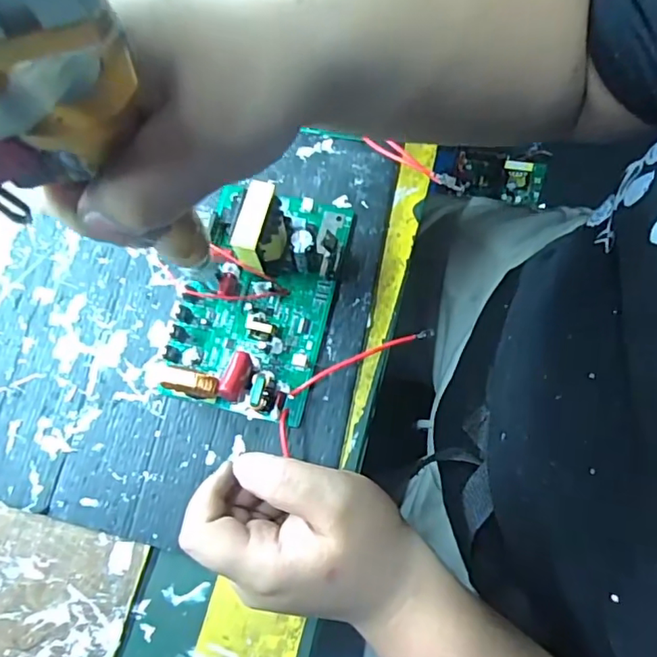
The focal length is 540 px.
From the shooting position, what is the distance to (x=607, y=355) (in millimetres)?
275

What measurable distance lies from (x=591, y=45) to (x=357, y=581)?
28.6cm

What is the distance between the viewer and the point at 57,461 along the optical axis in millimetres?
331

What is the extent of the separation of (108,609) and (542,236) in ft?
1.437

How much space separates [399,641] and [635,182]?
0.256m

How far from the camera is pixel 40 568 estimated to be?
1.040 feet

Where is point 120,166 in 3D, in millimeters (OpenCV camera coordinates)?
(-61, -47, 157)

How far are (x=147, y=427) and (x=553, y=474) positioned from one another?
240 millimetres

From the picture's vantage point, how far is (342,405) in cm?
33.6

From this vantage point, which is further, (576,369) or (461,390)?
(461,390)

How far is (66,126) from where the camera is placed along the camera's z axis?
134 mm

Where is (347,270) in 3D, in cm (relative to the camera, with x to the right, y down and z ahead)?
(1.3, -3.9, 36.0)

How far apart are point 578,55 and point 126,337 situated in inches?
12.07

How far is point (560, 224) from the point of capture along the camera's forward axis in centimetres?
50.0

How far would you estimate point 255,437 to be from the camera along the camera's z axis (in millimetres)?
333

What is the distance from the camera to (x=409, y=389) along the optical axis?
605 millimetres

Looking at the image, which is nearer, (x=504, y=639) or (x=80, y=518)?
(x=504, y=639)

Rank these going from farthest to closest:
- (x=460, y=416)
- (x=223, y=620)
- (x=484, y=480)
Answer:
(x=460, y=416) → (x=484, y=480) → (x=223, y=620)

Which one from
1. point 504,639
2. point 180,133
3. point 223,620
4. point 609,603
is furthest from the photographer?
point 223,620

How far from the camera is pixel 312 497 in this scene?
240 mm

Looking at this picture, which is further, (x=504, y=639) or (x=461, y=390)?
(x=461, y=390)

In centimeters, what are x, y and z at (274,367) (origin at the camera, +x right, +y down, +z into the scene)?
(-3.4, 2.5, 34.0)

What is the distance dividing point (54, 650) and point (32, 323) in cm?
19.8
